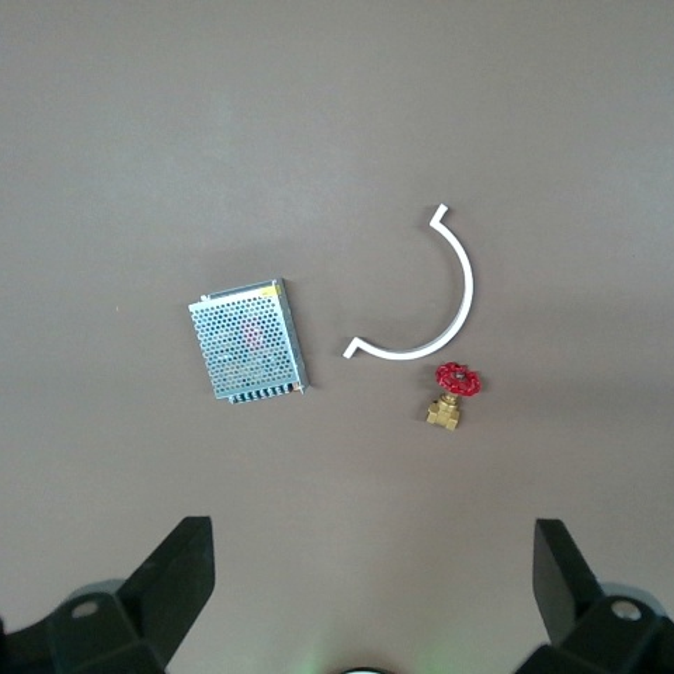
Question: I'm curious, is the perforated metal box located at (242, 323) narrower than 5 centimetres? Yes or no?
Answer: No

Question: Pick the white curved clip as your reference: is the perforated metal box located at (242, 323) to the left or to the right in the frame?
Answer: left

